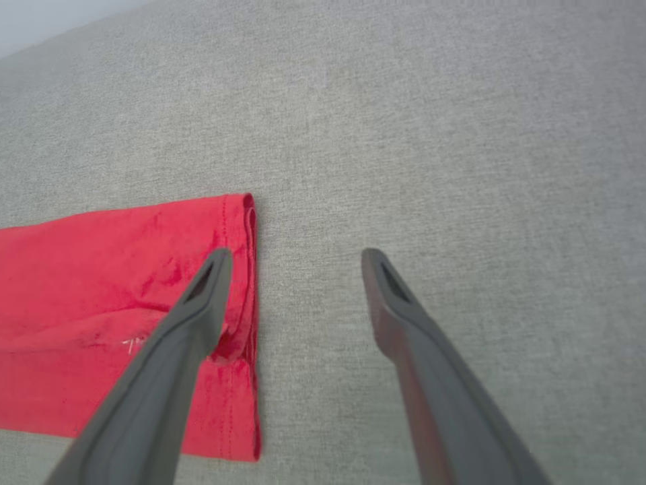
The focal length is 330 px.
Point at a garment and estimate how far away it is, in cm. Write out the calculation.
Position in the image: (27, 305)
Endpoints: (57, 220), (61, 435)
Span in the image = sqrt((61 - 57)^2 + (435 - 220)^2) = 215 px
Physical span: about 14.2 cm
Distance = focal length * physical span / span in the image = 330 * 14.2 / 215 = 21.8 cm
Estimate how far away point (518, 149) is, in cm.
18.4
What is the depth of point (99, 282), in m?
0.212
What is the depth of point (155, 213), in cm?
21.4
